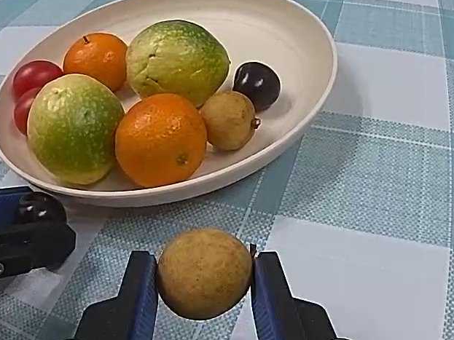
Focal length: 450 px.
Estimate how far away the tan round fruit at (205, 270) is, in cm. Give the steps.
Physical size ~ 2.5 cm
Opposite edges: (205, 228), (205, 319)
Size in the image = 319 - 228 = 91 px
Distance = focal length * physical size / size in the image = 450 * 2.5 / 91 = 12.4 cm
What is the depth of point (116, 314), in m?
0.09
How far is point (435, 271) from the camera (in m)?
0.17
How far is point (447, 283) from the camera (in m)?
0.16
